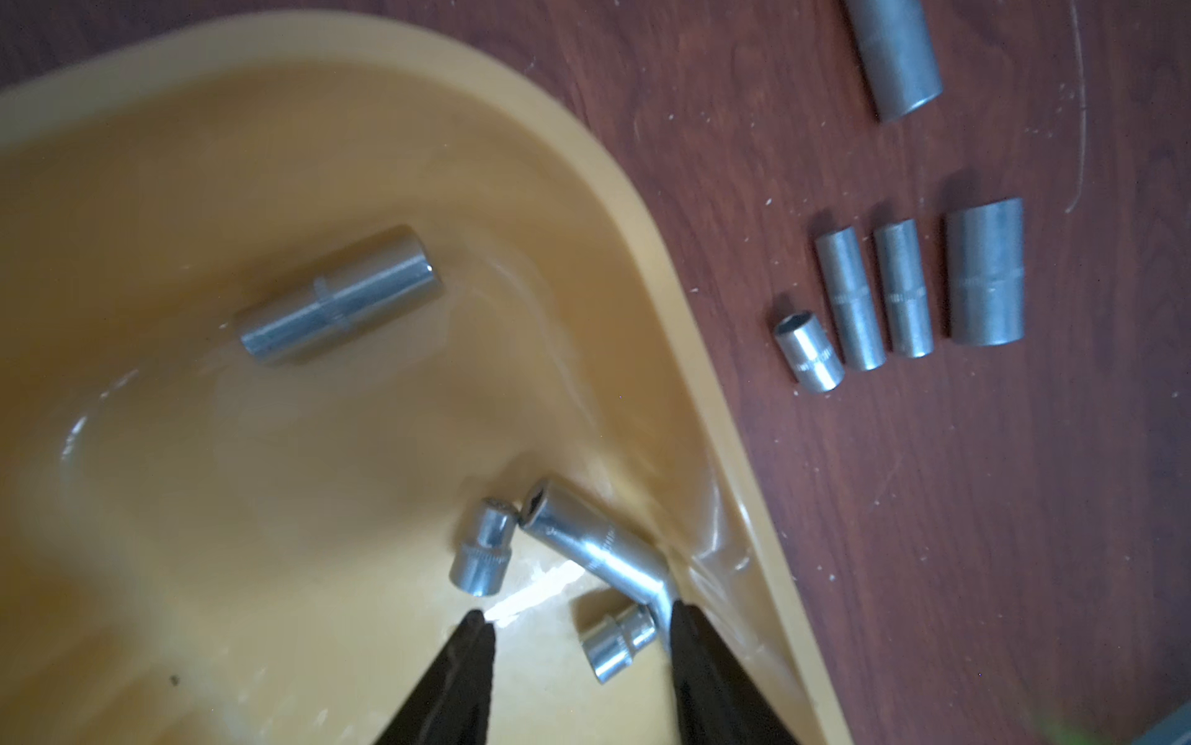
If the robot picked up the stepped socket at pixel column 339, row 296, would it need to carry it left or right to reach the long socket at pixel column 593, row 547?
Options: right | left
right
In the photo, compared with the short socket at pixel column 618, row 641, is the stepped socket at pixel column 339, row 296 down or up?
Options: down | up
up
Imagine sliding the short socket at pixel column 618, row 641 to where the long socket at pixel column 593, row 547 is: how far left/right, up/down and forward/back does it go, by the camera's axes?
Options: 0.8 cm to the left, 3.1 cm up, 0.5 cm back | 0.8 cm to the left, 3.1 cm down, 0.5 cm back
0.8 cm to the left, 3.1 cm up, 0.5 cm back
